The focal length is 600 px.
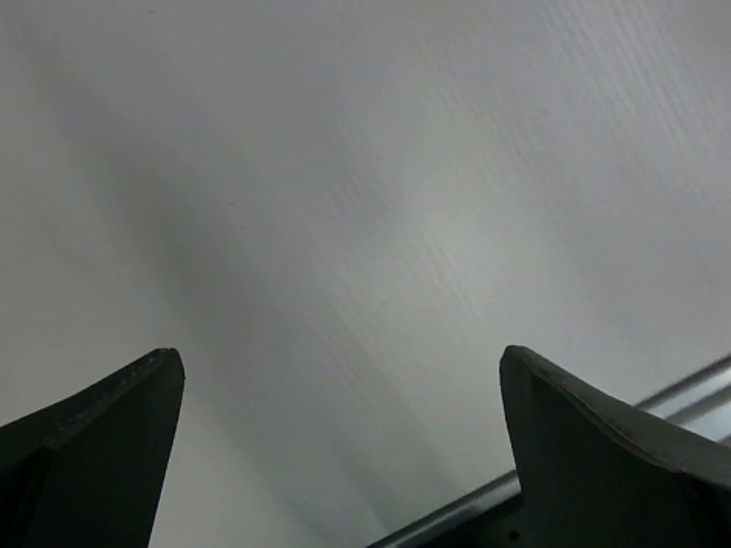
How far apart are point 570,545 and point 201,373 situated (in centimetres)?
24.4

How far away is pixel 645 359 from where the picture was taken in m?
0.33

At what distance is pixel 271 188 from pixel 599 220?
0.535 feet

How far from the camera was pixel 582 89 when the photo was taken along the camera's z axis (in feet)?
0.94

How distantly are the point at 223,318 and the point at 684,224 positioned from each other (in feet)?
0.78

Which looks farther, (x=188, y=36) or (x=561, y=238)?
(x=561, y=238)

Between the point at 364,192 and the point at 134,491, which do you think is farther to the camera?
the point at 364,192

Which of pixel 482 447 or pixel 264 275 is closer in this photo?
pixel 264 275

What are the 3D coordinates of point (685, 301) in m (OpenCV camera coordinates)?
(0.166, 0.014, 0.317)

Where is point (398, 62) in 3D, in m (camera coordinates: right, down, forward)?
(0.015, -0.097, 0.278)

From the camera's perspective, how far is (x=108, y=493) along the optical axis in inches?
3.97

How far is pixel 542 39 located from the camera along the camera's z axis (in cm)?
27.8

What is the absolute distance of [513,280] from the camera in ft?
1.01

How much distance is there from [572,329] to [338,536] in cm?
17.8

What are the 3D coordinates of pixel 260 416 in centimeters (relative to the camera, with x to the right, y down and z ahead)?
(-5.7, 7.8, 32.3)

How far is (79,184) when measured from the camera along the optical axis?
0.28 metres

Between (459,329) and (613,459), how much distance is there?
228 millimetres

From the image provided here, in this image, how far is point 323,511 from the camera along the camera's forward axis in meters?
0.34

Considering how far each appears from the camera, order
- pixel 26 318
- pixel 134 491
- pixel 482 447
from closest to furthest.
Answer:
pixel 134 491 → pixel 26 318 → pixel 482 447

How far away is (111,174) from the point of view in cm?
28.4

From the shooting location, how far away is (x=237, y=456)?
0.33 m

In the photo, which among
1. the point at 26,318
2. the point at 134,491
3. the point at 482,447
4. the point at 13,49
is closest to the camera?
the point at 134,491

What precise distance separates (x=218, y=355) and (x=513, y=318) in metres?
0.15
